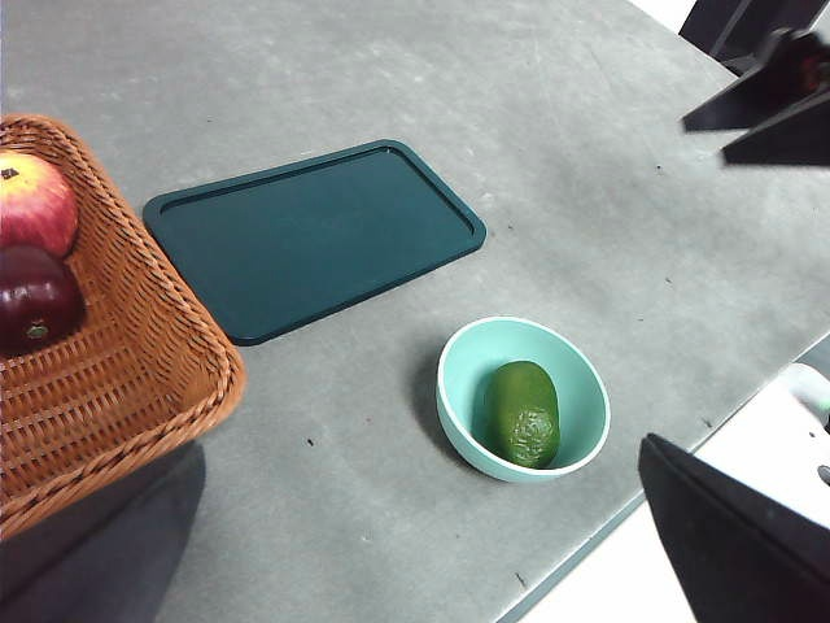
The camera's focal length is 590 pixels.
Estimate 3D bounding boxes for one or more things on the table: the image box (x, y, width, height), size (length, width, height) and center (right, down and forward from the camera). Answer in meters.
1. mint green bowl: [437, 317, 173, 166], [0.120, 0.116, 0.050], [0.070, 0.068, 0.410] m

